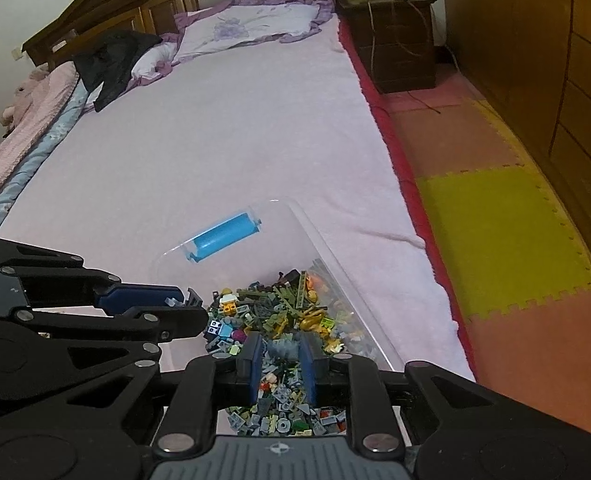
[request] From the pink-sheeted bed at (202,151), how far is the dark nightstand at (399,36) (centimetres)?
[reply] 120.4
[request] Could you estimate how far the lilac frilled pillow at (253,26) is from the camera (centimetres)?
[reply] 141.4
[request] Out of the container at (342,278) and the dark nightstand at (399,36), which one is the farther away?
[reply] dark nightstand
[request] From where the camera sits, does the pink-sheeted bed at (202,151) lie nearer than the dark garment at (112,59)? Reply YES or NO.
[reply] YES.
